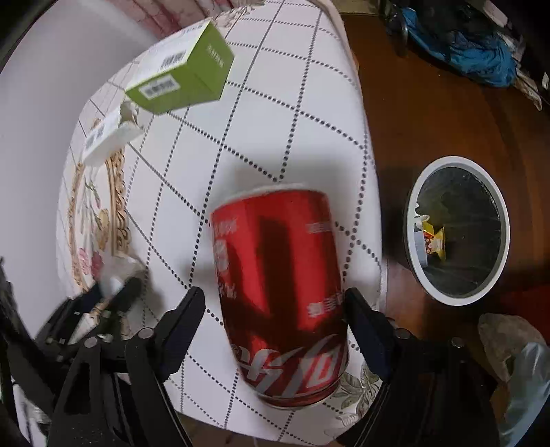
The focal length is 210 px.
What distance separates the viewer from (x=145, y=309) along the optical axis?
0.178 meters

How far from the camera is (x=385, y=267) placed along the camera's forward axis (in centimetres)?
50.7

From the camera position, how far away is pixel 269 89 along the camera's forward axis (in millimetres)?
149

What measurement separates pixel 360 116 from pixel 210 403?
0.953 ft

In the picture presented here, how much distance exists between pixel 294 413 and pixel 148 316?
0.166 metres

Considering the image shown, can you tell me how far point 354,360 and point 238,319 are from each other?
0.098 m

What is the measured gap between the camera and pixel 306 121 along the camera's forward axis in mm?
140

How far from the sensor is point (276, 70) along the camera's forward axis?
0.148 m

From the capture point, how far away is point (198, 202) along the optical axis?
0.531ft

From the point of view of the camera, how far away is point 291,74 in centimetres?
14.4

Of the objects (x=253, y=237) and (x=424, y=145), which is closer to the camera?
(x=253, y=237)

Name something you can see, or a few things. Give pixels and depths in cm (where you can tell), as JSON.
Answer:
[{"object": "wooden floor", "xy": [413, 120], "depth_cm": 48.5}, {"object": "red soda can", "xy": [281, 293], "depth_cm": 8.2}, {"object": "white-rimmed trash bin", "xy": [458, 298]}]

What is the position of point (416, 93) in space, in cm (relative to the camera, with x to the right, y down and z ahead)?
(48.2, -47.6, 47.6)

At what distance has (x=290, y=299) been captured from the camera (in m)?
0.083

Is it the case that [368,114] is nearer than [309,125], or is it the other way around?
[309,125]

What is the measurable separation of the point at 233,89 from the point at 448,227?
526 millimetres

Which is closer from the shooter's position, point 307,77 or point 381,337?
point 381,337

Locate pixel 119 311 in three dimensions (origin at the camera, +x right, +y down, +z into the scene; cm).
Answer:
(-12.1, 6.1, 12.6)
